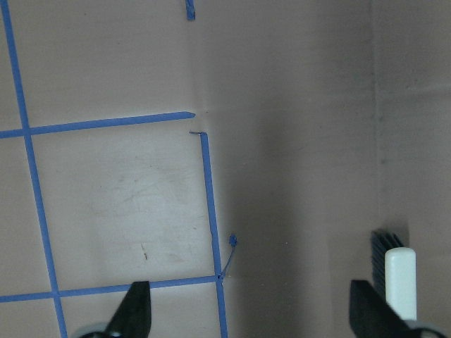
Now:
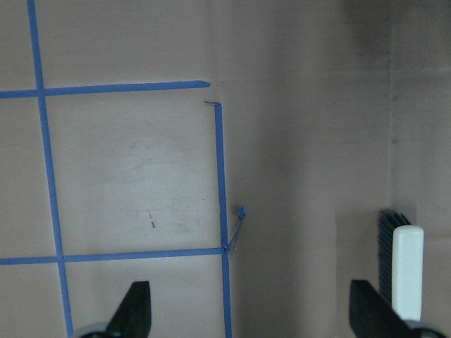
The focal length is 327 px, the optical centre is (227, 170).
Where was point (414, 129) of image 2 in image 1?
[402, 148]
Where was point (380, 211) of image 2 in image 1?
[372, 231]
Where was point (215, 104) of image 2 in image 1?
[200, 134]
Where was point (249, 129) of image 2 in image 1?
[237, 157]
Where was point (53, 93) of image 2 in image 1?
[38, 131]
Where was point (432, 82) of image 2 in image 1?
[418, 101]
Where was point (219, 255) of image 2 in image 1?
[213, 283]
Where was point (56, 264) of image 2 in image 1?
[51, 299]
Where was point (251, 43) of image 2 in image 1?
[233, 72]
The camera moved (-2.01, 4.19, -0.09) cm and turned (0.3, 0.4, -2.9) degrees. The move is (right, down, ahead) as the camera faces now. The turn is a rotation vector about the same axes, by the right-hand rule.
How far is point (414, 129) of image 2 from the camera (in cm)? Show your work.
Match in image 1: (402, 148)
Lens distortion: small
Without the rotation = (402, 148) rotated by (-0.3, -0.4, 2.9) degrees = (400, 159)
Shift in y = 159 − 129 = 30 px
Pixels from centre = 159 − 170 = -11 px
Depth = (focal length × move down − pixels from centre × move ahead) ÷ shift = (327 × 4.19 − (-11) × (-0.09)) ÷ 30 = (1370.13 − 0.99) ÷ 30 = 1369.14 ÷ 30 = 45.6 cm
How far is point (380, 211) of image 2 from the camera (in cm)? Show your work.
Match in image 1: (372, 231)
Lens distortion: small
Without the rotation = (372, 231) rotated by (-0.3, -0.4, 2.9) degrees = (366, 240)
Shift in y = 240 − 211 = 29 px
Pixels from centre = 240 − 170 = 70 px
Depth = (focal length × move down − pixels from centre × move ahead) ÷ shift = (327 × 4.19 − 70 × (-0.09)) ÷ 29 = (1370.13 − (-6.3)) ÷ 29 = 1376.43 ÷ 29 = 47.5 cm
